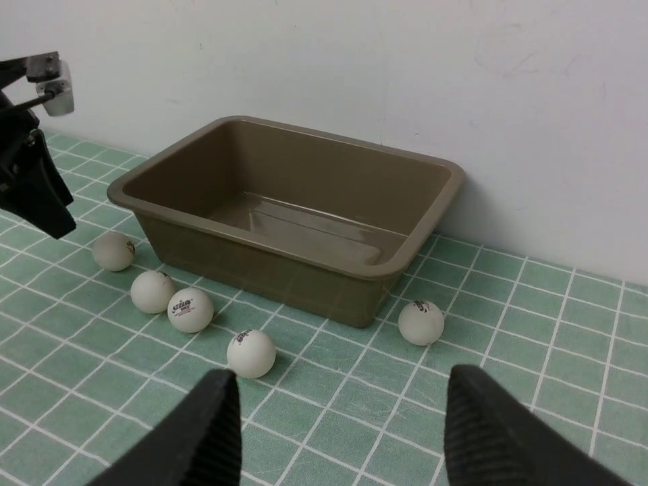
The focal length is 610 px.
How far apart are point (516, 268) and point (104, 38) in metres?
0.58

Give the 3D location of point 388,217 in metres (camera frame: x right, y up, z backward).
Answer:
(0.074, 0.030, -0.700)

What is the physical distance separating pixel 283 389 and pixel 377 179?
0.911 ft

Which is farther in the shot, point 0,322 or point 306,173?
point 306,173

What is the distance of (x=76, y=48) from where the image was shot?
827 millimetres

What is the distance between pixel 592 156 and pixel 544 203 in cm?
7.0

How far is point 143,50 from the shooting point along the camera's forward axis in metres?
0.78

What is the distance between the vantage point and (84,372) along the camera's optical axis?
20.57 inches

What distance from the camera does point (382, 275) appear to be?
490 millimetres

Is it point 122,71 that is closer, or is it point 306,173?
point 306,173

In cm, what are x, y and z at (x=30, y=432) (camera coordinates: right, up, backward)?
(-22.5, -14.5, -47.0)

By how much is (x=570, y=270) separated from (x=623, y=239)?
0.06 m

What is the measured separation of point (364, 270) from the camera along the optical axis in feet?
1.62

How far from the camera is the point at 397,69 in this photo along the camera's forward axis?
0.63 metres

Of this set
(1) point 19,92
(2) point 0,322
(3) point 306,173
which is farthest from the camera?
(1) point 19,92

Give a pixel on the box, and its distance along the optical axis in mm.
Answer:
[285, 263], 543 mm

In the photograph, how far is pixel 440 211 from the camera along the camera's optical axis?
57.2 centimetres

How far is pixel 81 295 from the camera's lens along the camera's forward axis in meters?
0.61
